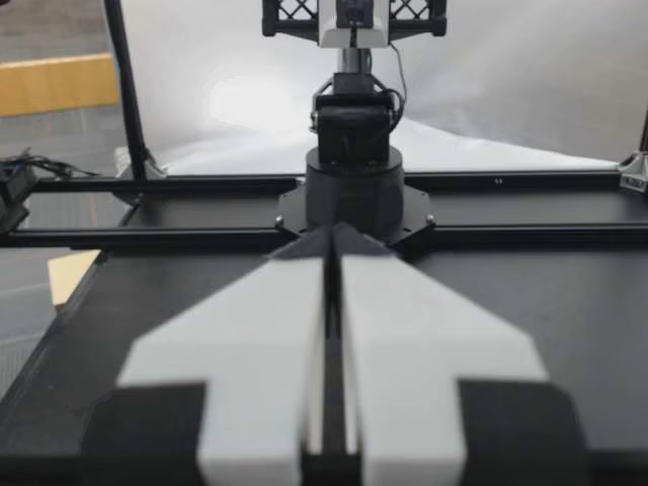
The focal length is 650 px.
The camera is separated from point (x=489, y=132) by 1.090 m.
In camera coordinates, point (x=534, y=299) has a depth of 0.629 m.
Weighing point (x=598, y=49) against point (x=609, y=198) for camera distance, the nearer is point (x=609, y=198).
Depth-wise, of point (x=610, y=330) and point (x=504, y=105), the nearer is point (x=610, y=330).
